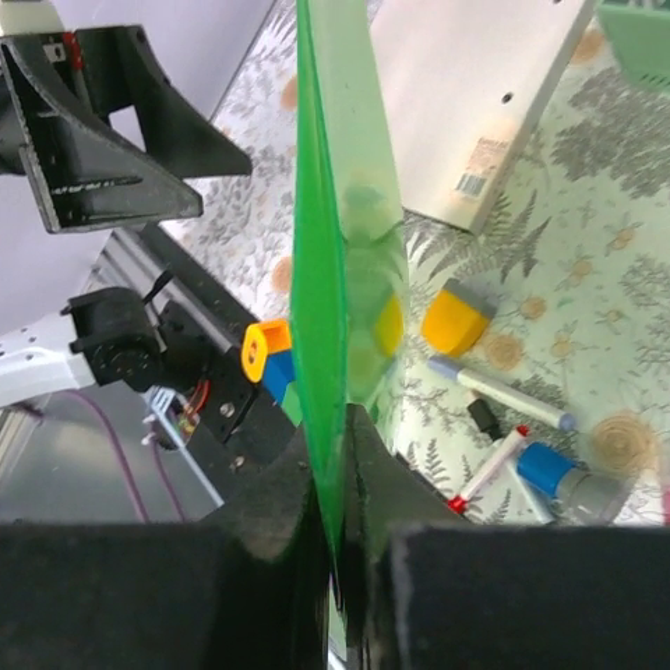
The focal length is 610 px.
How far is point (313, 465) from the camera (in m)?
0.094
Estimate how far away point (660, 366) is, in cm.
38.9
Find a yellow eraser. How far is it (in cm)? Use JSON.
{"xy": [457, 320], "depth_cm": 46.3}
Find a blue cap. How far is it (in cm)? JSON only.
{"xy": [543, 466], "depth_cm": 39.5}
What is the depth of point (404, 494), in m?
0.087
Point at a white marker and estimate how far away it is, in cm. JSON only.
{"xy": [490, 387], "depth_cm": 44.7}
